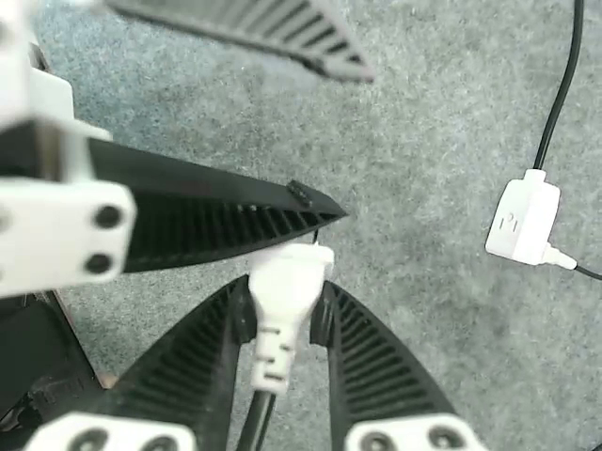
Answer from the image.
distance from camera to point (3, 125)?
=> 66 millimetres
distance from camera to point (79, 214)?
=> 79 millimetres
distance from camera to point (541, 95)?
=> 270 millimetres
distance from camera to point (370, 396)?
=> 89 millimetres
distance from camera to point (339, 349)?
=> 105 millimetres
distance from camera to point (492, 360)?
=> 292 millimetres
